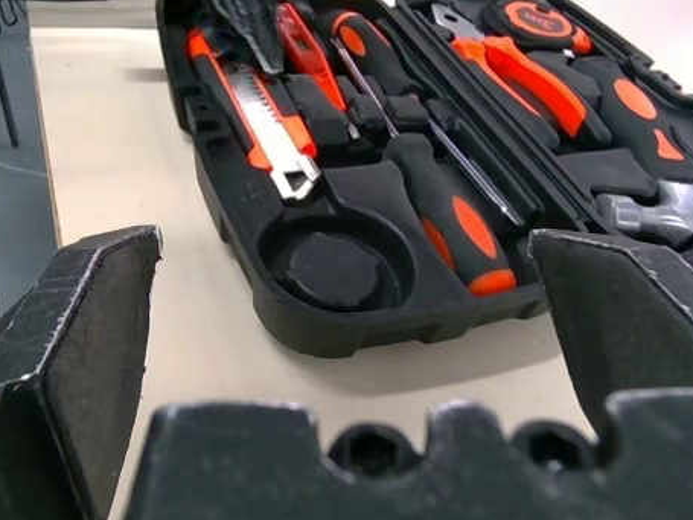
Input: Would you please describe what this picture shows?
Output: An open black case of orange and black hand tools lies on a pale surface, with dark gripper jaws in the foreground.
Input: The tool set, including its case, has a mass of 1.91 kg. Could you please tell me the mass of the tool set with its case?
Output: 1.91 kg
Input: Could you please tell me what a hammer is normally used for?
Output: Driving in nails
Input: Tell me the distance from the viewpoint to the case at (245,261). (Unit: m)
Output: 0.221
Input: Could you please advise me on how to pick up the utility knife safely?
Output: Grip it by its handle and keep clear of the blade end.
Input: Can you tell me which is farther away, point (273,324) or point (308,64)?
Output: point (308,64)
